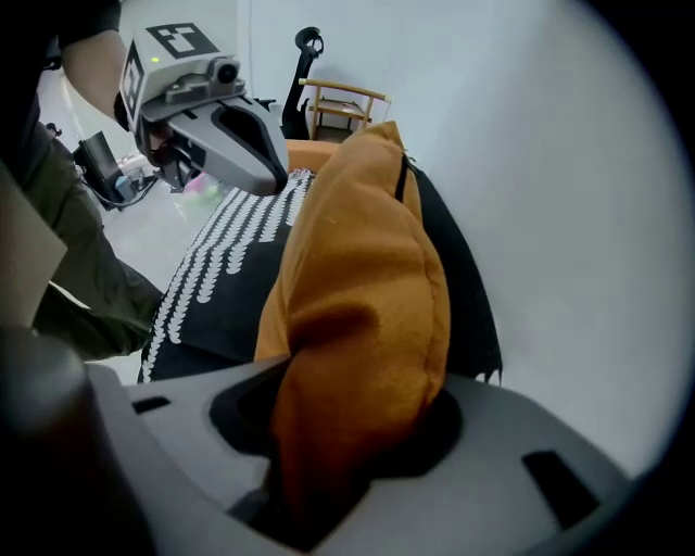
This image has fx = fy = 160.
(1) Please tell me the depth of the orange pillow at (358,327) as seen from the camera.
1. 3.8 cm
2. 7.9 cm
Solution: 2. 7.9 cm
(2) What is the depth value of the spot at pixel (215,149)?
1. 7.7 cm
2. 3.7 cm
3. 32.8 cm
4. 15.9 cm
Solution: 1. 7.7 cm
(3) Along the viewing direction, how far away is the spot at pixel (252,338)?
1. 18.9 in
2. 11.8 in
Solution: 2. 11.8 in
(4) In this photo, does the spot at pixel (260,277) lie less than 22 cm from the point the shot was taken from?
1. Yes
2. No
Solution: 2. No
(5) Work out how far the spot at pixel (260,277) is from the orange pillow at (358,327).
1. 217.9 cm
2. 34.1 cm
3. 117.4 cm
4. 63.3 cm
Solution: 2. 34.1 cm
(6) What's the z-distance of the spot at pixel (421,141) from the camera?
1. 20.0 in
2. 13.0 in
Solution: 2. 13.0 in
